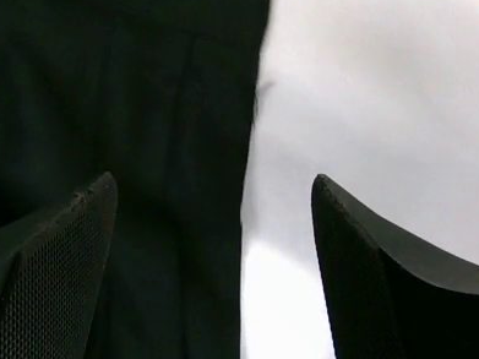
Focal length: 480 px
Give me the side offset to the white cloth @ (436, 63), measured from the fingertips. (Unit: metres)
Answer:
0.114 right
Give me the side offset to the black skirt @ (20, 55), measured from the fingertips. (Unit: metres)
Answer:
0.100 left
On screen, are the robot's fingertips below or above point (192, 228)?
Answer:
above
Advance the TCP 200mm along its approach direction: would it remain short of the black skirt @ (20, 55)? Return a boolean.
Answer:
false
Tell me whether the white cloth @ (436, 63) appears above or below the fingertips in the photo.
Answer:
above
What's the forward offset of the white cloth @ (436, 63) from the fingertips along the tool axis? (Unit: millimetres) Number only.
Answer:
107
